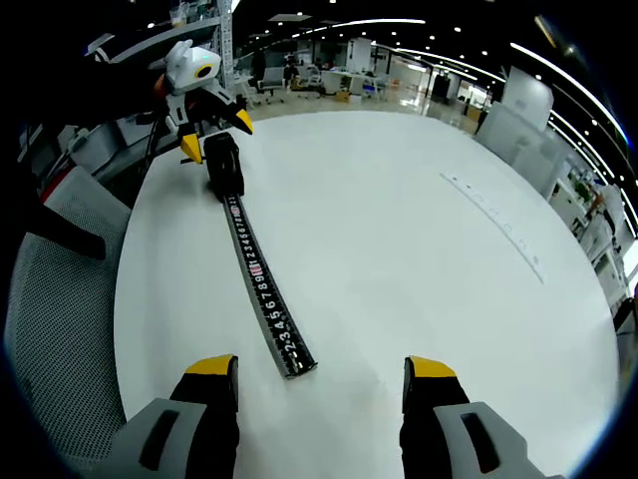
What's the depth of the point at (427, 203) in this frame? 280 millimeters
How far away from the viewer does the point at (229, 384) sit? 71 millimeters
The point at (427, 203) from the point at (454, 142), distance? 428 millimeters
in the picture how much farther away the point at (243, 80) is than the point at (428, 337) 2623 millimeters
